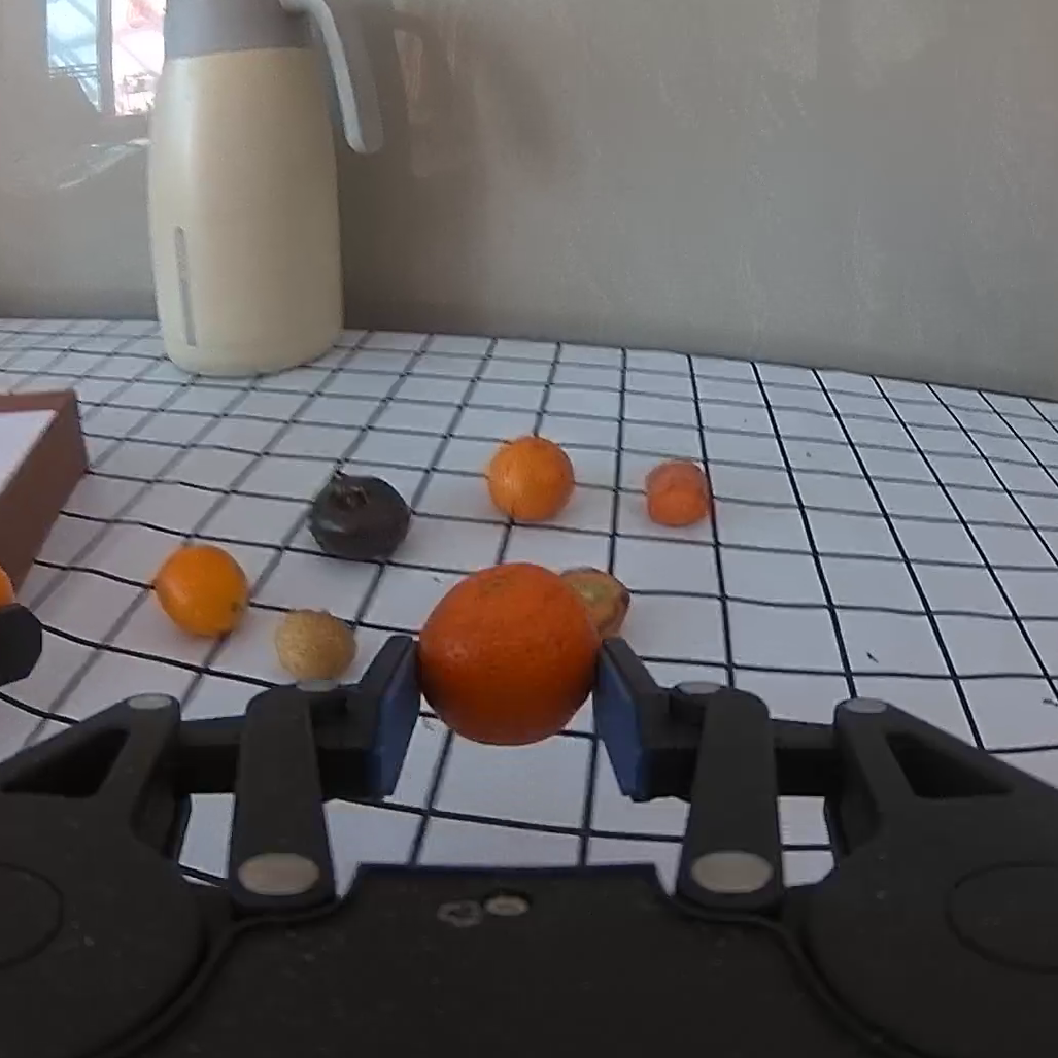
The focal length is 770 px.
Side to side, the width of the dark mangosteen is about 1.7 inches.
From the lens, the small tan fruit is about 9.8 inches away.
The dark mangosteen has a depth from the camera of 12.5 inches.
